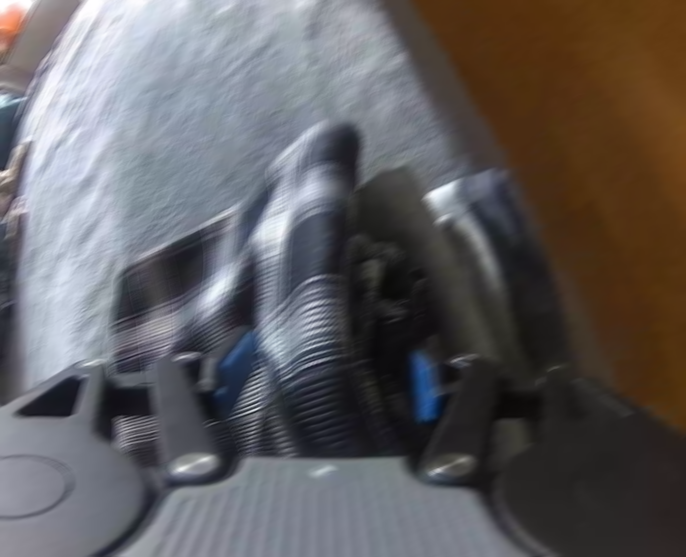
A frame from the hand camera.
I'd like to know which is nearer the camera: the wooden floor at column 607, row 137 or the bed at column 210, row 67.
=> The bed.
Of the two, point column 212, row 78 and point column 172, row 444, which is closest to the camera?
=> Point column 172, row 444.
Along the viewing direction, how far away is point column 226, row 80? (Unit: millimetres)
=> 456 mm.
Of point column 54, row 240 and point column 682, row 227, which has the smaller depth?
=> Point column 682, row 227.
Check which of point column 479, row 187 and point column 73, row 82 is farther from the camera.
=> Point column 73, row 82.
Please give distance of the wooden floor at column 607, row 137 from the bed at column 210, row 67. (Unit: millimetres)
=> 695 mm.
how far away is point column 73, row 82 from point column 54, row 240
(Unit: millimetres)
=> 464 mm.
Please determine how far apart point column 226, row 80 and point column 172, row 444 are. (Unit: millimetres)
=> 479 mm.
